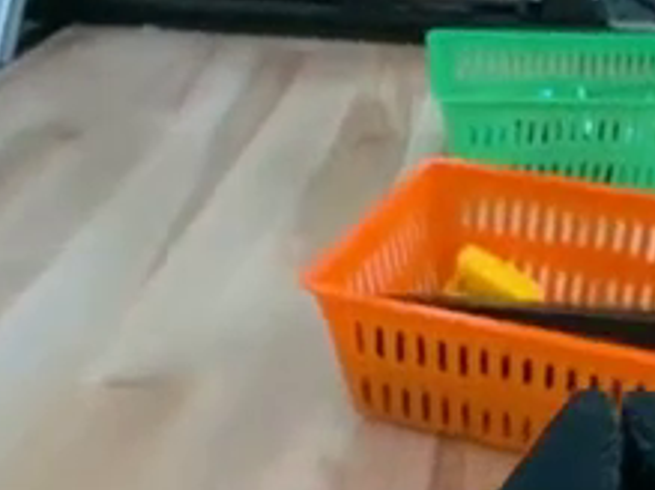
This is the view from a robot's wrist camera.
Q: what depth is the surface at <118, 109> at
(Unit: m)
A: 0.61 m
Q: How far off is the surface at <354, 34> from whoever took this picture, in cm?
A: 73 cm
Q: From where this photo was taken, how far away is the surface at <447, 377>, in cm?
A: 31 cm
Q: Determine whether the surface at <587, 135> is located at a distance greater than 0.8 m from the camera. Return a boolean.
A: false
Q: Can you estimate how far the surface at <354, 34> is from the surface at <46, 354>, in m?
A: 0.41 m
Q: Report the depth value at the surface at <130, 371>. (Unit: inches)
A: 15 in
